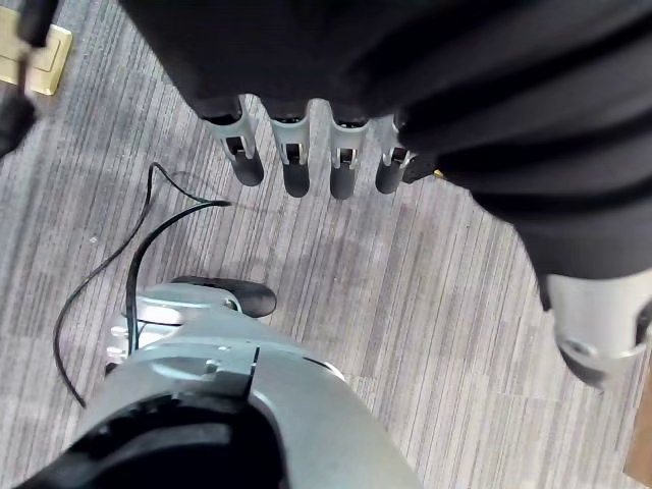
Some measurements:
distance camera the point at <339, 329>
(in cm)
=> 66.9
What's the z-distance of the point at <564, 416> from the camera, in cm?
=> 87.5
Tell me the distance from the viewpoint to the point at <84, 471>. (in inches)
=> 3.7
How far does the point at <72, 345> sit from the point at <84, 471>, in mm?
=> 525
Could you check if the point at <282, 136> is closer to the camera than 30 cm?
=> yes
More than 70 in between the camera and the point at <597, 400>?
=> no
